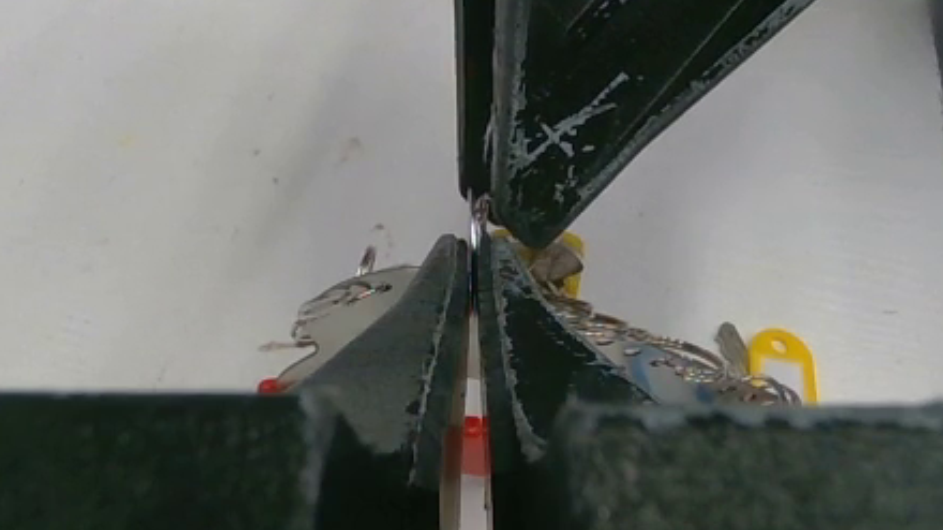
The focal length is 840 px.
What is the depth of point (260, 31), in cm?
38.1
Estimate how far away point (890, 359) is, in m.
0.284
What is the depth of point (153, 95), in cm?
35.8
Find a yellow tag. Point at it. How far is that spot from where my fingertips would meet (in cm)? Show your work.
Where the fingertips would meet: at (479, 254), depth: about 14.9 cm
Yellow tag: at (781, 357), depth: about 28.4 cm
Ahead = object depth - fingertip depth = 28.4 - 14.9 = 13.5 cm
Right of the fingertips: about 10.3 cm
Down from the fingertips: about 5.2 cm
Total distance = sqrt(ahead^2 + right^2 + down^2) = sqrt(13.5^2 + 10.3^2 + 5.2^2) = 17.8 cm
